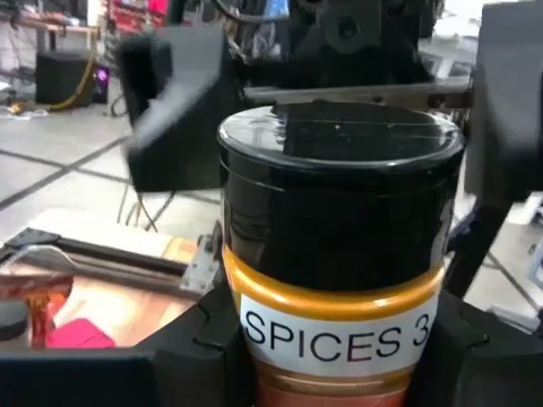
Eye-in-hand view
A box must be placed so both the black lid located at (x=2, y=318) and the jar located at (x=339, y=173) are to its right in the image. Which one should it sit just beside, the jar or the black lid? the black lid
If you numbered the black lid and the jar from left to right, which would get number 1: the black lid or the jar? the black lid
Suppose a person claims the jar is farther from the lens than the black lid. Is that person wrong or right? wrong
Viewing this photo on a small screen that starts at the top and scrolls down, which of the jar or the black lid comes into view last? the black lid
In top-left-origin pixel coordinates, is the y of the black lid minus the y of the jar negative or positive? positive
